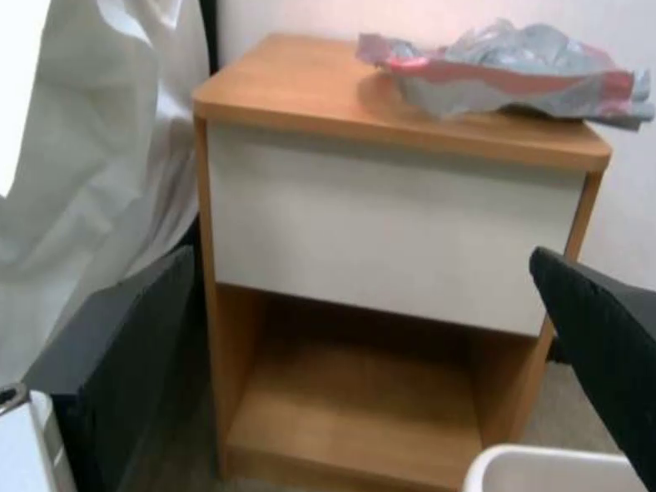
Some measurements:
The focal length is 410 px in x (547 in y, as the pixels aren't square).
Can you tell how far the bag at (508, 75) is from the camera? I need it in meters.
0.331 m

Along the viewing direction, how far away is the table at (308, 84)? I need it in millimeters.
437 mm

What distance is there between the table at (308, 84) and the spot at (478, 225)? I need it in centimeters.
20.8 cm

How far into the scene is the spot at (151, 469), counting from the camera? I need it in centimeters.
60.0 cm

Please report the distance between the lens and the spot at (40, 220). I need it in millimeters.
243 mm

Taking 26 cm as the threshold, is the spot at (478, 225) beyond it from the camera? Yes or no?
yes

